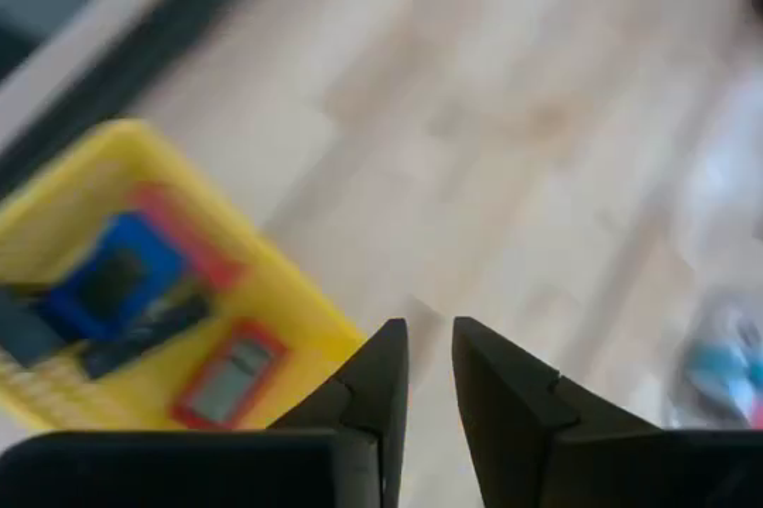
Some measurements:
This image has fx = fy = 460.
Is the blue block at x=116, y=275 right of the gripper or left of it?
From what I can see, left.
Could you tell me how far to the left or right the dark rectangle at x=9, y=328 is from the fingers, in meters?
I'd say 0.151 m left.
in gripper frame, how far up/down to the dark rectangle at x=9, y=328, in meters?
Move 0.025 m down.
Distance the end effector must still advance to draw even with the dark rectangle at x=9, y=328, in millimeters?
It's 49 mm.
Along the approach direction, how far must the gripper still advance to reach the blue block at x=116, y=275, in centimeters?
Roughly 8.5 cm.
